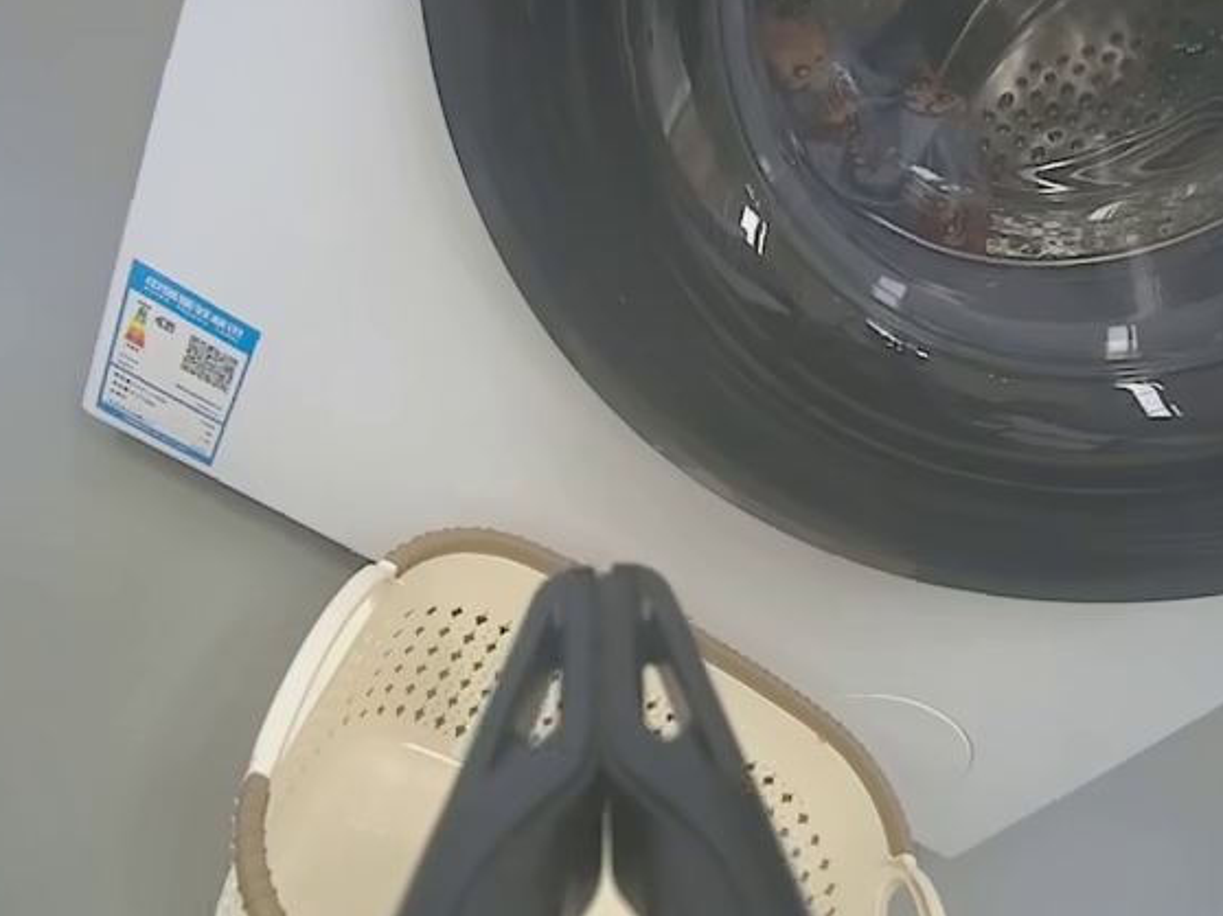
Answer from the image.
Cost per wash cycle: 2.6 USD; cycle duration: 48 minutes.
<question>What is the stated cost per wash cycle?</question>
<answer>2.6 USD</answer>
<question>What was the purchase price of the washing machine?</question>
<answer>Cannot be determined from the photo.</answer>
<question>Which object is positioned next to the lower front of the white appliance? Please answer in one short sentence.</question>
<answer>A cream-coloured basket with a brown rim is next to the lower front of the white appliance.</answer>
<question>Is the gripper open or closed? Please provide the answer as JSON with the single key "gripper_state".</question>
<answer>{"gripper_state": "closed"}</answer>
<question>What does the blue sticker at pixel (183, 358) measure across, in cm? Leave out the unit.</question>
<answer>7.1</answer>
